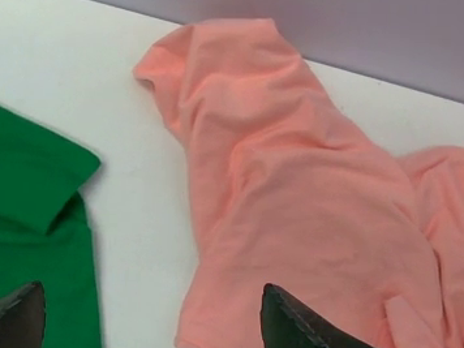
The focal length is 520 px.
Suppose the robot wants the pink cloth at (x=417, y=250) dead centre in its view. Should it rotate the camera right or left? Return JSON.
Answer:
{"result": "right"}
If the arm reached for the image centre instead of the pink cloth at (x=417, y=250), which way would it need to shift to reach the pink cloth at (x=417, y=250), left or right? Return JSON.
Answer:
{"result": "right"}
